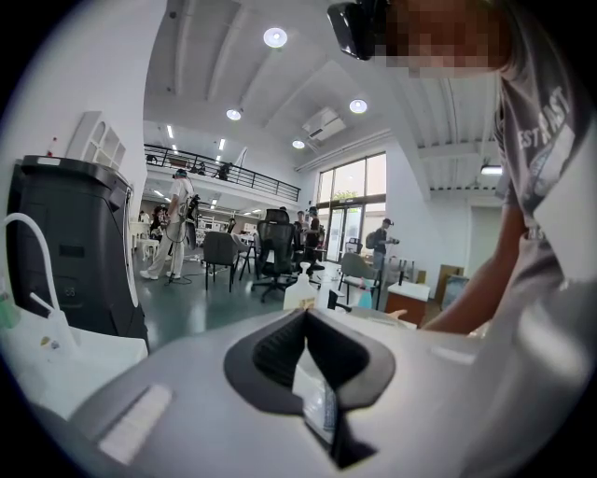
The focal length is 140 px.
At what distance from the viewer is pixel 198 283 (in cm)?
182.0

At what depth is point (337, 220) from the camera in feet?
18.798

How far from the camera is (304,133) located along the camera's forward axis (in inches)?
214.23

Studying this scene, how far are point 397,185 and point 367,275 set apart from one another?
3.810 meters

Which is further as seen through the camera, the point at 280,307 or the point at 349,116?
the point at 349,116

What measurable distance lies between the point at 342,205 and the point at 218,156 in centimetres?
606.9

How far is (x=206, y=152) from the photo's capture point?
5018mm

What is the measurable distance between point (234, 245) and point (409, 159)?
2.992 meters

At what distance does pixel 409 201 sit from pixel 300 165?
17.606 feet

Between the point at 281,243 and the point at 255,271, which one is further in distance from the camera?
the point at 255,271

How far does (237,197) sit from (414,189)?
21.209 ft

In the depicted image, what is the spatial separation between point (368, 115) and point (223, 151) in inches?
243.23

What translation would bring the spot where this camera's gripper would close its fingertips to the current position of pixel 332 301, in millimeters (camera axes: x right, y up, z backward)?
(130, -232, -489)

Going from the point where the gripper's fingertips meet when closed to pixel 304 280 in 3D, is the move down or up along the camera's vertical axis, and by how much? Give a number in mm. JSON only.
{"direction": "down", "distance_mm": 90}

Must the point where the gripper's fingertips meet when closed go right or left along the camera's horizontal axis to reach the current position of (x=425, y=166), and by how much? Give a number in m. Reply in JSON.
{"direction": "right", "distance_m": 2.446}

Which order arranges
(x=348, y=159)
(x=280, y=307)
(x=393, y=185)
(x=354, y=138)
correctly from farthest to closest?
(x=348, y=159) → (x=354, y=138) → (x=393, y=185) → (x=280, y=307)

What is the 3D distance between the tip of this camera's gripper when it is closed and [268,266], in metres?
1.734

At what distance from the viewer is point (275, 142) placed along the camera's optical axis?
6.039 meters

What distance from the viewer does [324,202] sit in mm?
6338

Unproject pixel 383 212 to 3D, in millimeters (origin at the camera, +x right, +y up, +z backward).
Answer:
(2746, 867, -4310)

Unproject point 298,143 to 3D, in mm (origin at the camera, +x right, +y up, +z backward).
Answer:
(-168, 3943, -5198)

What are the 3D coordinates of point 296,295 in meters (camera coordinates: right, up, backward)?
(-0.019, -0.185, -0.435)

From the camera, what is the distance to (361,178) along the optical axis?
4.992m

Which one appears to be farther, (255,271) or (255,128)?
(255,128)

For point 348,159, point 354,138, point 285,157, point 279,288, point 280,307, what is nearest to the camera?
point 280,307

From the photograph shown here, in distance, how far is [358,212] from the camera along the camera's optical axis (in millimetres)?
5026

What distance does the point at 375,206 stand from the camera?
179.35 inches
